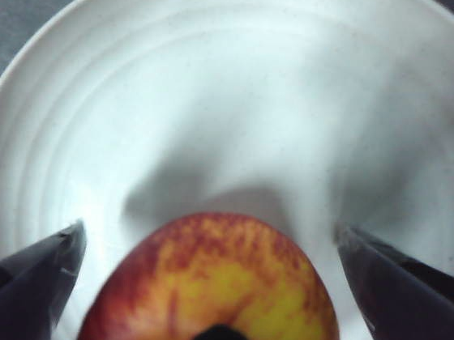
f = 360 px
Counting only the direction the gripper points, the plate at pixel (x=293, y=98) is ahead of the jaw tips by 1.6 cm.
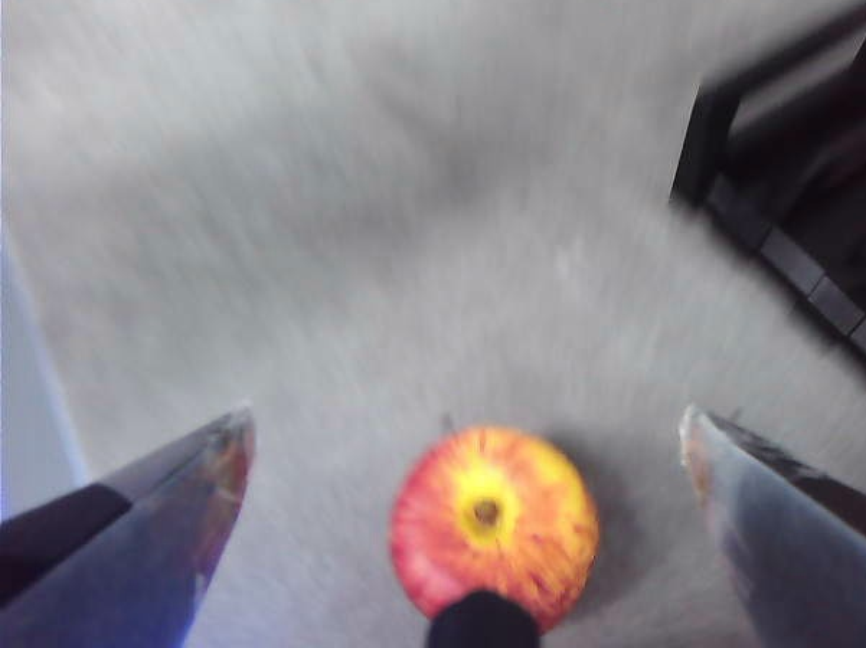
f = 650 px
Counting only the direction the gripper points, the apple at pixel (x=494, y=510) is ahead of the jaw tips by 5.4 cm.
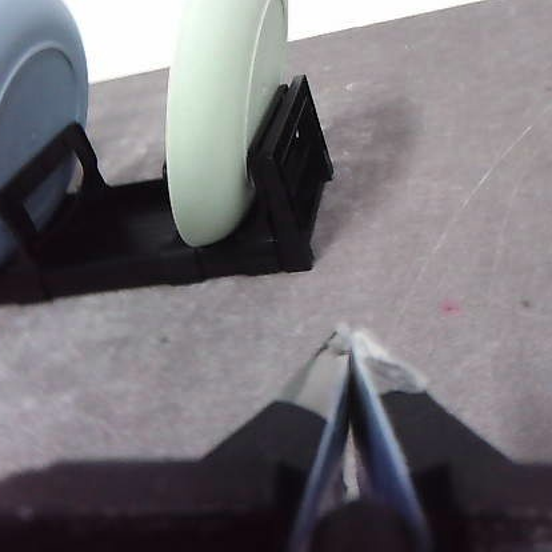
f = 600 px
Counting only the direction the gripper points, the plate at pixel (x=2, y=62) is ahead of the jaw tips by 22.8 cm.
